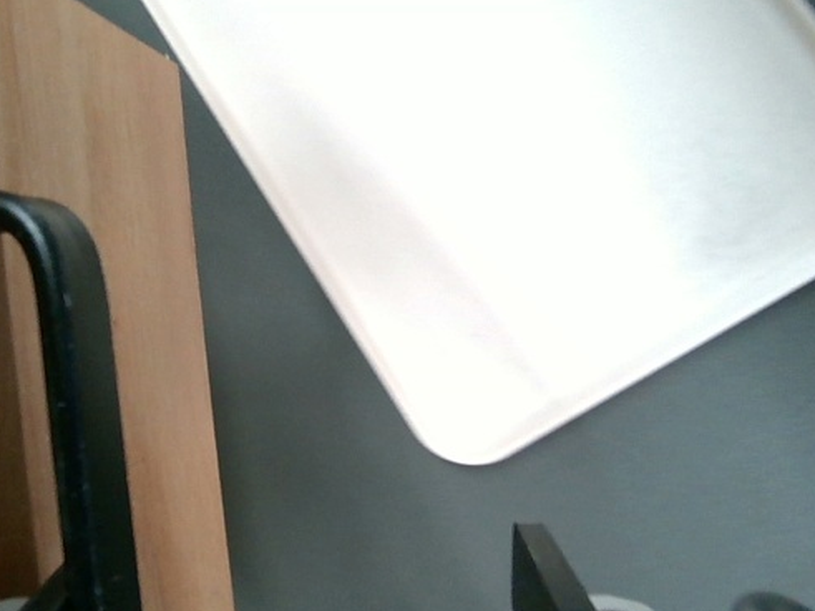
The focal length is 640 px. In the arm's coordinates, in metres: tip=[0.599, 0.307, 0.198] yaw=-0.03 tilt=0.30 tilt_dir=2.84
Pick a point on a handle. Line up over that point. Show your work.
Handle: pixel (85, 464)
Spot straight below the gripper: (454, 389)
Error right in the image ≈ -0.025 m
Error up in the image ≈ 0.029 m (measured parallel to the ground, though from here the point appears below the landing spot)
Image right, in the arm's axes = (cos(yaw), sin(yaw)) = (cos(-0.03), sin(-0.03)) = (1.000, -0.030)
Image up, in the arm's axes = (-sin(yaw), cos(yaw)) = (0.030, 1.000)
Move = error right × image right + error up × image up = -0.025 × (1.000, -0.030) + 0.029 × (0.030, 1.000) = (-0.024, 0.030) m
Target = tip + move = (0.599, 0.307) + (-0.024, 0.030) = (0.575, 0.337) m
Length of the move = √((-0.024)² + 0.030²) = 0.038 m
Lined up to begin with (within 0.02 m)? 0.038 ≥ 0.02, so no
